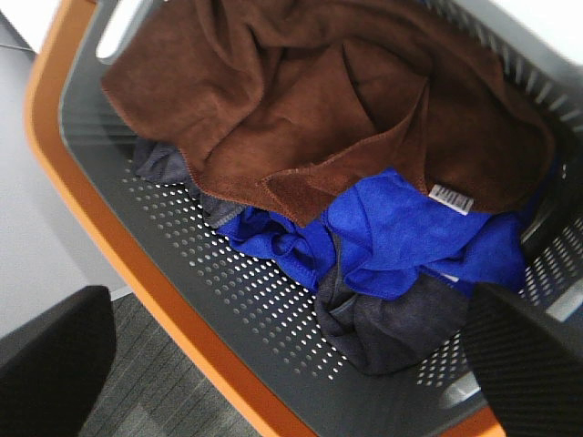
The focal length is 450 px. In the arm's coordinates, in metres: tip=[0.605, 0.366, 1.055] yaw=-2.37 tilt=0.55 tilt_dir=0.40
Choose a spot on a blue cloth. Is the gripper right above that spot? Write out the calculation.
Blue cloth: at (400, 227)
Spot straight below the gripper: (442, 200)
Offset right in the picture ≈ -0.034 m
Offset up in the picture ≈ -0.029 m
Picture right, in the arm's axes = (cos(yaw), sin(yaw)) = (cos(-2.37), sin(-2.37)) = (-0.717, -0.697)
Picture up, in the arm's axes = (-sin(yaw), cos(yaw)) = (0.697, -0.717)
Move = offset right · picture right + offset up · picture up = -0.034 · (-0.717, -0.697) + (-0.029) · (0.697, -0.717) = (0.004, 0.044) m
Goal = tip + move = (0.605, 0.366) + (0.004, 0.044) = (0.609, 0.410) m
Distance to move = √(0.004² + 0.044²) = 0.044 m
Lined up (within 0.02 m)? 0.044 ≥ 0.02, so no
